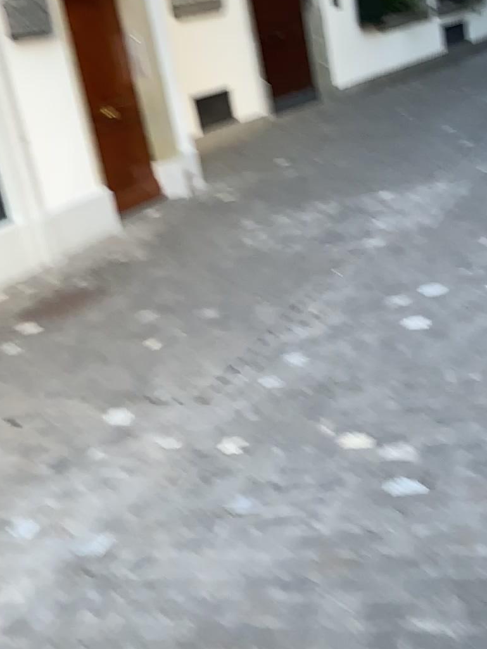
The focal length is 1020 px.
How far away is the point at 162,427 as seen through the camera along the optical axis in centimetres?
380

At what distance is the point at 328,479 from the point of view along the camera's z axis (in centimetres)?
302

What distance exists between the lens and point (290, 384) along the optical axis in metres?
3.93

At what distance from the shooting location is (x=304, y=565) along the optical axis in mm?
2555

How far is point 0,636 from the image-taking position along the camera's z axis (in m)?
2.58

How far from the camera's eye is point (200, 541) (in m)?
2.83

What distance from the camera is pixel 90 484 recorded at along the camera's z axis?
341 cm

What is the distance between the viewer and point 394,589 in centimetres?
235
